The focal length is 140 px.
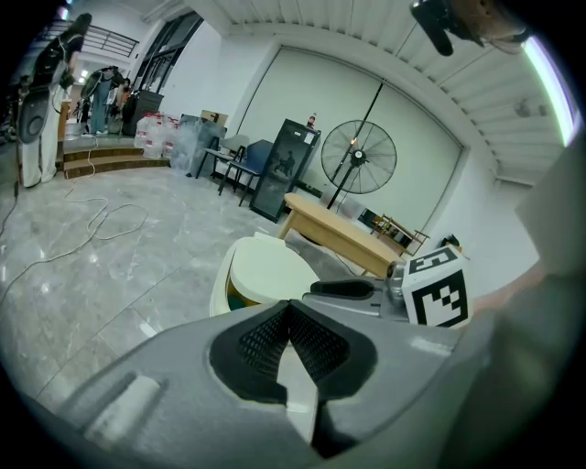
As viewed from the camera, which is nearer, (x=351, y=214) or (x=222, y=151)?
(x=351, y=214)

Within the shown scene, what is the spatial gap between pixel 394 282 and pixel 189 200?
152.1 centimetres

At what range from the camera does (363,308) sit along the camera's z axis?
12.1 cm

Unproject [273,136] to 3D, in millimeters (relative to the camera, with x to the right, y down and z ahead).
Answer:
(-242, -1480, 1854)

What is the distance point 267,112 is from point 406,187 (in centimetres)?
243.1

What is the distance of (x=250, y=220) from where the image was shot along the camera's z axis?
135.8cm

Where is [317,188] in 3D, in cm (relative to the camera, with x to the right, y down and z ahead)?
(43.2, -68.9, 205.3)

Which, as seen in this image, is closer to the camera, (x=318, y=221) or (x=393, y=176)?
(x=318, y=221)

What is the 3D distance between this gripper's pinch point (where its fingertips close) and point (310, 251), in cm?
129.5

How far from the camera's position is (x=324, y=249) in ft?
5.129

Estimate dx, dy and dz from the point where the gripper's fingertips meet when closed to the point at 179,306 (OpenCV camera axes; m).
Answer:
(-0.461, 0.250, 0.330)

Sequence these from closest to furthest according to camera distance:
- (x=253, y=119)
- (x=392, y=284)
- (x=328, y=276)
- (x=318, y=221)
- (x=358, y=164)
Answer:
(x=392, y=284) → (x=318, y=221) → (x=328, y=276) → (x=358, y=164) → (x=253, y=119)

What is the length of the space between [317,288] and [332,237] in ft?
1.843

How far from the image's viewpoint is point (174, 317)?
1.292ft

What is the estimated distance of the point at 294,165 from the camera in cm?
130.1

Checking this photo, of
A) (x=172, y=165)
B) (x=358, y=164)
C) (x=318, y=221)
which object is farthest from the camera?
(x=172, y=165)

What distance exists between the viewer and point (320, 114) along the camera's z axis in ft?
5.294

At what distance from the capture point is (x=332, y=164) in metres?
1.345

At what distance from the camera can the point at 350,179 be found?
1.374 m

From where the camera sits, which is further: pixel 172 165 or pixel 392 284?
pixel 172 165

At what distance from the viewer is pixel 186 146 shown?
4.685 ft

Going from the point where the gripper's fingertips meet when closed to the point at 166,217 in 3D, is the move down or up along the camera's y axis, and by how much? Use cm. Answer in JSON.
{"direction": "up", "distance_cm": 16.5}

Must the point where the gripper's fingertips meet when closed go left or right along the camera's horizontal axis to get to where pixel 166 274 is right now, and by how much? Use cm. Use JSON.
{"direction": "left", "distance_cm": 59.0}

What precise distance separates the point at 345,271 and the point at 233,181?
2.045 m

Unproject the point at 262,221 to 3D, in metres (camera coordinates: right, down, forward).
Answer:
(-0.290, -0.126, 1.469)

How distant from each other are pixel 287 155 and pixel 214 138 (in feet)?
3.922

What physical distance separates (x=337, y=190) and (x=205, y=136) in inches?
72.13
